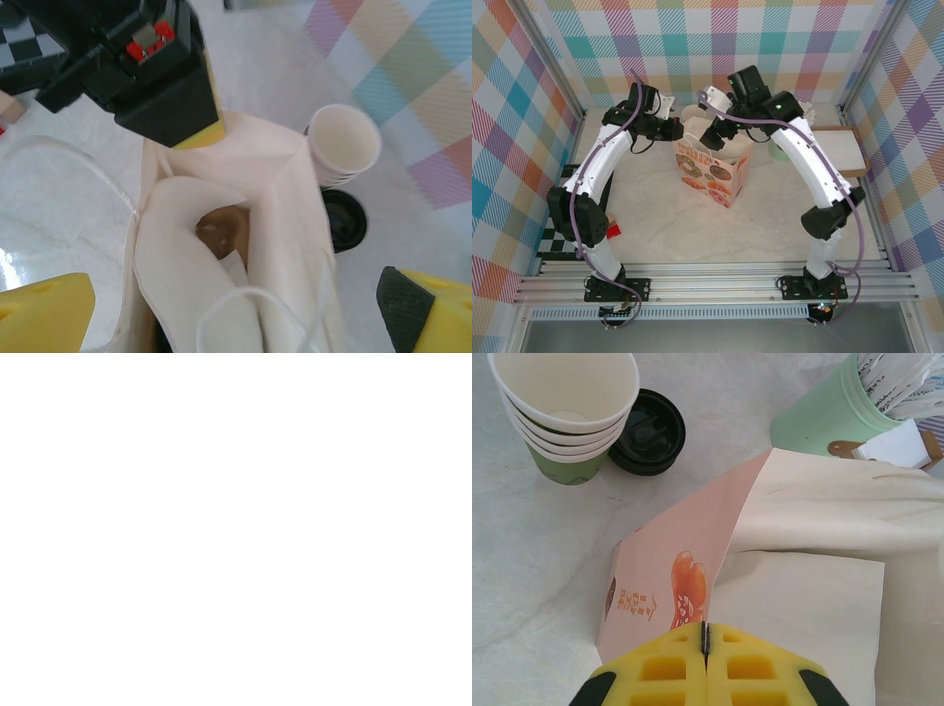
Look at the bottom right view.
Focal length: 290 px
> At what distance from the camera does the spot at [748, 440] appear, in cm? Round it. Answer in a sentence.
The spot at [748, 440] has a depth from the camera of 44 cm.
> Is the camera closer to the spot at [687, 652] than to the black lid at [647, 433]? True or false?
true
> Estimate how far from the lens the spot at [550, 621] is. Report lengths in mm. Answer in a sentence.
Measured from the camera, the spot at [550, 621] is 285 mm away.
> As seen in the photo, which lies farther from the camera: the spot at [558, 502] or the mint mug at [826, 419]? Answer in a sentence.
Comparing how far the spot at [558, 502] and the mint mug at [826, 419] are from the camera, the farther is the mint mug at [826, 419].
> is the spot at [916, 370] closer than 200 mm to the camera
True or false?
false
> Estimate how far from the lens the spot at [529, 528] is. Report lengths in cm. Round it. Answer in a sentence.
The camera sees the spot at [529, 528] at a depth of 29 cm.
